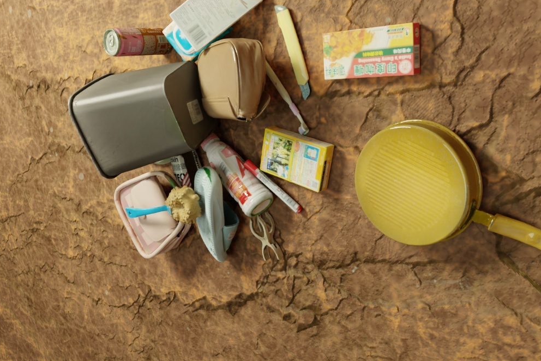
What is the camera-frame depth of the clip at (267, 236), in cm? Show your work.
Edges: (262, 213), (278, 260)
Real size across the line of sight: about 10.2 cm
Size in pixels = sqrt((278 - 262)^2 + (260 - 213)^2) = 50 px
Focal length: about 500 px
Depth = focal length * real size / size in pixels = 500 * 10.2 / 50 = 102.0 cm
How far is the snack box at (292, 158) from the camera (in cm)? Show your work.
Edges: (261, 149), (330, 170)
Real size across the line of sight: about 13.4 cm
Size in pixels = sqrt((330 - 261)^2 + (170 - 149)^2) = 72 px
Depth = focal length * real size / size in pixels = 500 * 13.4 / 72 = 93.1 cm
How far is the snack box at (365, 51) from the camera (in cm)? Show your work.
Edges: (323, 54), (420, 48)
Real size across the line of sight: about 15.5 cm
Size in pixels = sqrt((420 - 323)^2 + (54 - 48)^2) = 97 px
Depth = focal length * real size / size in pixels = 500 * 15.5 / 97 = 79.9 cm
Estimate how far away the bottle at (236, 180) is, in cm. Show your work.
Edges: (203, 141), (265, 210)
Real size across the line of sight: about 19.1 cm
Size in pixels = sqrt((265 - 203)^2 + (210 - 141)^2) = 93 px
Depth = focal length * real size / size in pixels = 500 * 19.1 / 93 = 102.7 cm
